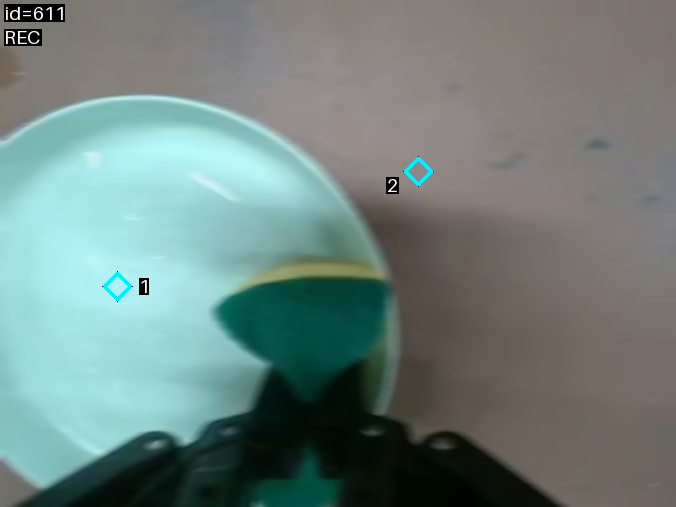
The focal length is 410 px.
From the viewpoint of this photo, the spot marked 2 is 0.165 m away.
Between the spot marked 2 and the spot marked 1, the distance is 0.137 m.
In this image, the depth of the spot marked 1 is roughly 0.176 m.
